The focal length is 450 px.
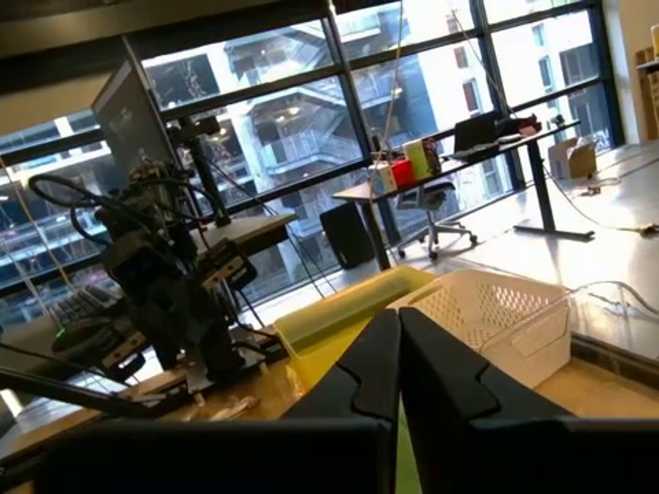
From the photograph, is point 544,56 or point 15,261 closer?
point 15,261

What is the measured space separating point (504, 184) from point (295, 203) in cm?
200.5

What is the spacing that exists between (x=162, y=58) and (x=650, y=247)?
11.800 feet

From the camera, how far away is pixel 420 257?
3635 mm

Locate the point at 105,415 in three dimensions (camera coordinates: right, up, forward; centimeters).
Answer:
(-35.3, -26.6, 72.7)

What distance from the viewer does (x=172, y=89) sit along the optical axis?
3.523m

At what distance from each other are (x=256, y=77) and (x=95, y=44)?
1.141m

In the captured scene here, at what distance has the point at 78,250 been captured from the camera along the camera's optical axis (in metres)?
3.425

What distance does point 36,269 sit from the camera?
335.4cm

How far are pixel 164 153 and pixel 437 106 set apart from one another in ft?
11.378

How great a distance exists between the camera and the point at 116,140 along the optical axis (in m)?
1.376

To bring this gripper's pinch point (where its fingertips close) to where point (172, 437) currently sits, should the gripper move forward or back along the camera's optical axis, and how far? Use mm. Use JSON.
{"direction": "back", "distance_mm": 72}

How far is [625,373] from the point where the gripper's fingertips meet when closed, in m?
0.436

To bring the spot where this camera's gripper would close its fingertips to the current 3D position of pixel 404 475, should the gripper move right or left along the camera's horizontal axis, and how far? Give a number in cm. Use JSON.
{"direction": "right", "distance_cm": 5.0}

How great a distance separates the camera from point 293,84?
3723 mm

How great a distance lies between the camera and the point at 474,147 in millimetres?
2837

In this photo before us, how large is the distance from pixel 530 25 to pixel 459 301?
4761mm

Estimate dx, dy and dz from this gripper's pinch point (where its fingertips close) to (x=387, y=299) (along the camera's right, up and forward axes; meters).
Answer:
(0.086, -0.075, 0.676)

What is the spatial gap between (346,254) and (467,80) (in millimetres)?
2161

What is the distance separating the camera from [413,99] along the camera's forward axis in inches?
159.23

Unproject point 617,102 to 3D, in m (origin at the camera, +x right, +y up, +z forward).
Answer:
(3.146, 1.585, 4.629)

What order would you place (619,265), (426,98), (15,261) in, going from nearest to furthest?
(619,265) → (15,261) → (426,98)

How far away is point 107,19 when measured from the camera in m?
3.214

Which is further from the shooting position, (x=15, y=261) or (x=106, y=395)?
(x=15, y=261)

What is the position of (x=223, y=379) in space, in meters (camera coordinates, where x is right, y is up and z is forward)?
(-0.163, -0.206, 0.706)

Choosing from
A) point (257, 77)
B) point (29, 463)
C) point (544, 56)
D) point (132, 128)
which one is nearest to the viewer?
point (29, 463)

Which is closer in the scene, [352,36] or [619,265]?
[619,265]
